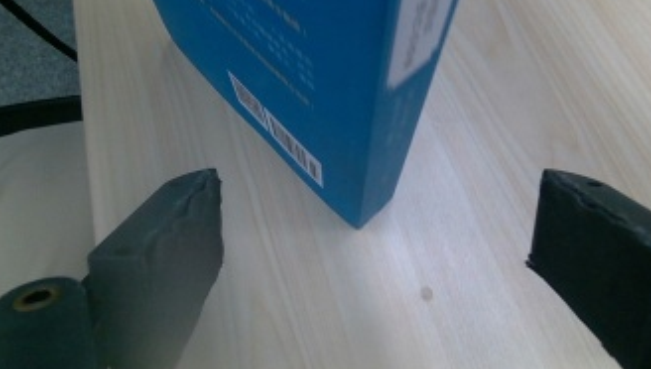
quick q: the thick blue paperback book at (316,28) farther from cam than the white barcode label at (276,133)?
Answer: Nope
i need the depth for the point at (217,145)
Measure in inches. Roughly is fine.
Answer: The point at (217,145) sits about 10 inches away.
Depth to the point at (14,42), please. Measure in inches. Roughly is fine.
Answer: Roughly 46 inches.
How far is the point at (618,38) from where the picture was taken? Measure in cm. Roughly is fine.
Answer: The camera is 26 centimeters from the point at (618,38).
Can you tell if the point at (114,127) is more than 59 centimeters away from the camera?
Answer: Nope
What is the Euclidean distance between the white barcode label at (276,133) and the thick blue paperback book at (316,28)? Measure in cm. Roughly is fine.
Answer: My estimate is 10 centimeters.
